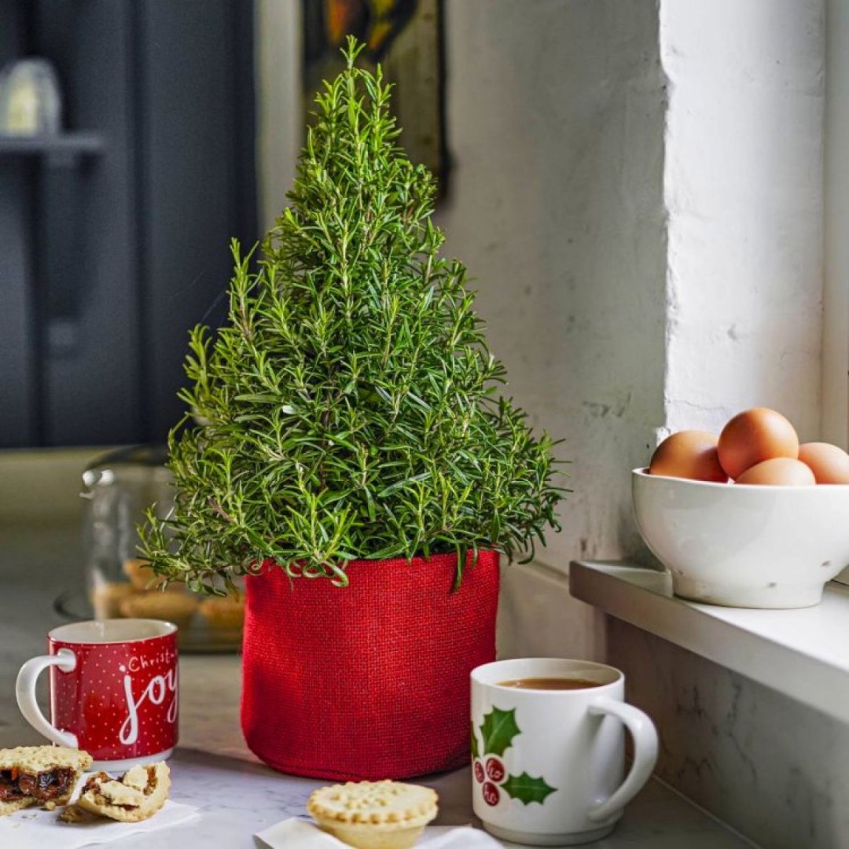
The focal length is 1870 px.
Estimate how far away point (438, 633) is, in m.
1.157
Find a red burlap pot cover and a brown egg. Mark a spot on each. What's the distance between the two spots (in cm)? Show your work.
Red burlap pot cover: at (367, 667), depth: about 114.0 cm
Brown egg: at (755, 439), depth: about 108.6 cm
Difference across the image: about 26.7 cm
Depth difference = 114.0 - 108.6 = 5.4 cm
Distance = sqrt(difference across the image^2 + depth difference^2) = sqrt(26.7^2 + 5.4^2) = 27.2 cm
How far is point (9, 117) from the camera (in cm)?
154.6
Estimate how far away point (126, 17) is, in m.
1.550
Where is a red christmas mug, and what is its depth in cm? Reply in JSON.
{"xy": [108, 690], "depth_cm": 118.9}
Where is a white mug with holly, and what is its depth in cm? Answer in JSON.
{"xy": [554, 750], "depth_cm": 105.4}
